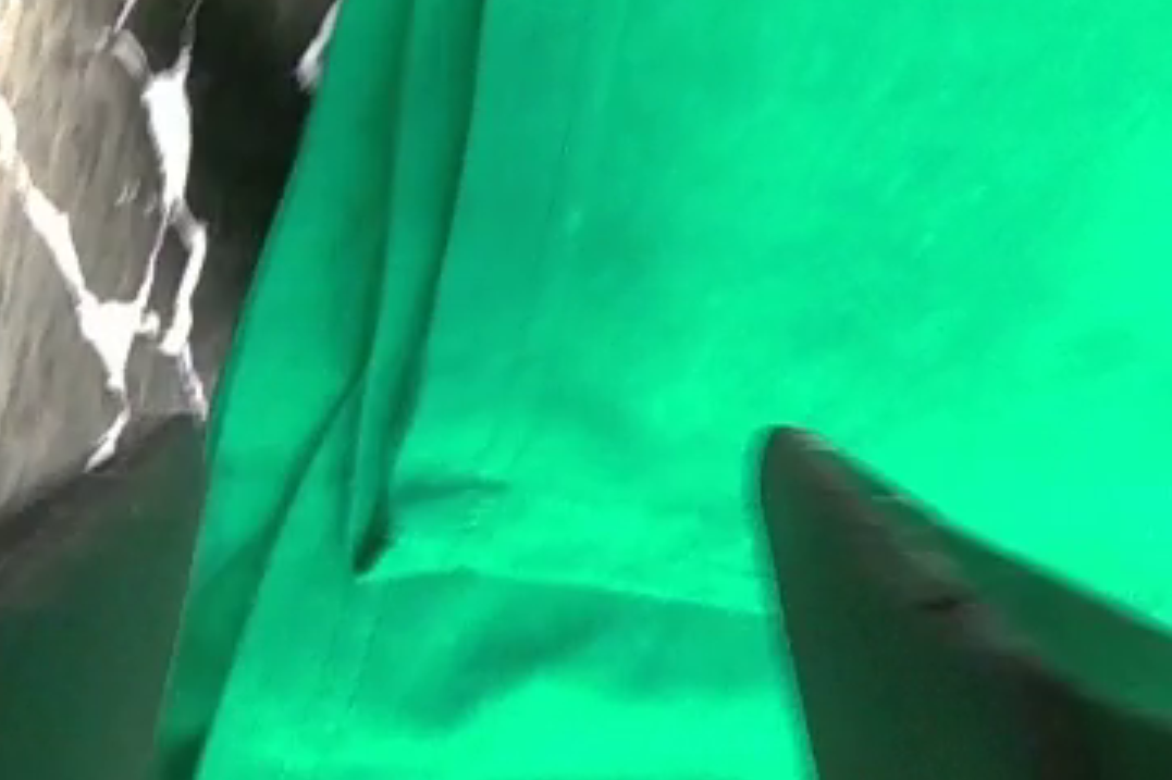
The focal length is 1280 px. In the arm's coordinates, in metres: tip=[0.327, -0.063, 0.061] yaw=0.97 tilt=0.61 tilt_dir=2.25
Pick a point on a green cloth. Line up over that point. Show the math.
Green cloth: at (801, 70)
Where the gripper would land: (434, 366)
Error right in the picture ≈ 0.054 m
Error up in the picture ≈ 0.042 m
Picture right, in the arm's axes = (cos(yaw), sin(yaw)) = (cos(0.97), sin(0.97)) = (0.565, 0.825)
Picture up, in the arm's axes = (-sin(yaw), cos(yaw)) = (-0.825, 0.565)
Move = error right × picture right + error up × picture up = 0.054 × (0.565, 0.825) + 0.042 × (-0.825, 0.565) = (-0.004, 0.068) m
Goal = tip + move = (0.327, -0.063) + (-0.004, 0.068) = (0.323, 0.005) m
Length of the move = √((-0.004)² + 0.068²) = 0.068 m
Lined up before moving (within 0.02 m)? 0.068 ≥ 0.02, so no
